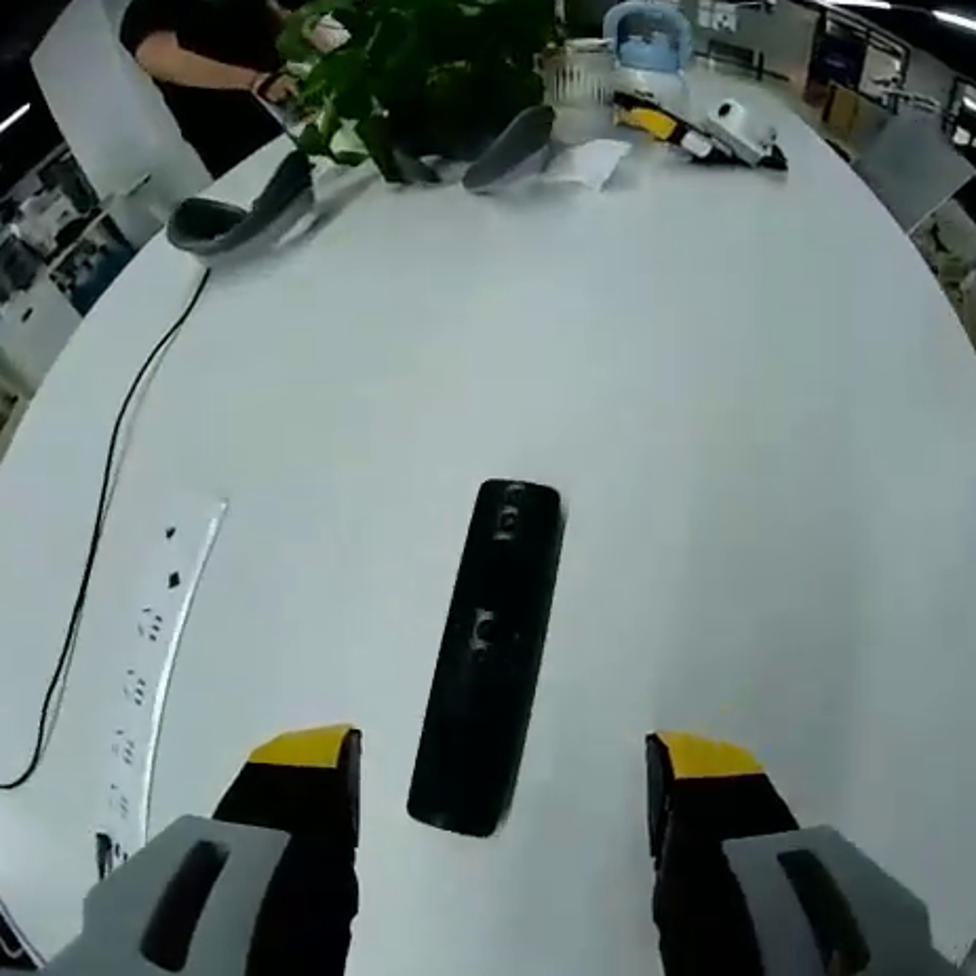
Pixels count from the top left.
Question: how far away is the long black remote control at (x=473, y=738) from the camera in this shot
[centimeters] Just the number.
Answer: 15.6

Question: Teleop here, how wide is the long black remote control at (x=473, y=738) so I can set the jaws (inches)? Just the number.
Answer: 1.6

